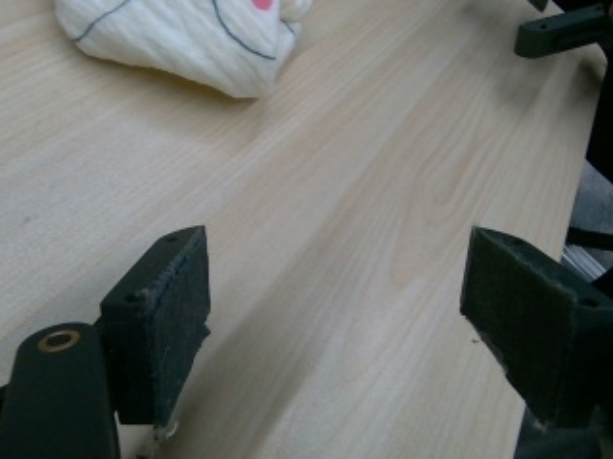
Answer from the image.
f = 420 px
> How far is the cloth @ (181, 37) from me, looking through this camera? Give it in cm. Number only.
13.4
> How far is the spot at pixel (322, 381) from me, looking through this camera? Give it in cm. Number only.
13.1
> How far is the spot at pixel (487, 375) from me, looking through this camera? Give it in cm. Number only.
16.0
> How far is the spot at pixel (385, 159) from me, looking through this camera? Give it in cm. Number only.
18.9
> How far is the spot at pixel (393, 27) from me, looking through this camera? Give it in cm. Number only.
24.3
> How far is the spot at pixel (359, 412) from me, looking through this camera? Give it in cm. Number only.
13.1
